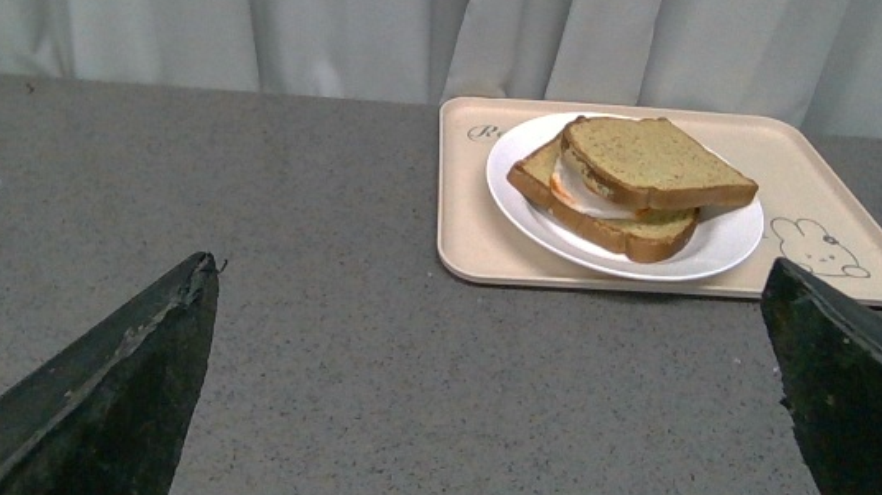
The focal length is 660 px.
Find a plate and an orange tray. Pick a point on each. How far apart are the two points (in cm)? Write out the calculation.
Plate: at (726, 237), depth ~ 50.1 cm
Orange tray: at (817, 224), depth ~ 57.2 cm
Offset across the image ~ 11.3 cm
Depth offset = 57.2 - 50.1 = 7.1 cm
Distance = sqrt(offset across the image**2 + depth offset**2) = sqrt(11.3**2 + 7.1**2) = 13.3 cm
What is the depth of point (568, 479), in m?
0.359
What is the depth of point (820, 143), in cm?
69.7
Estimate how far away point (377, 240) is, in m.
0.516
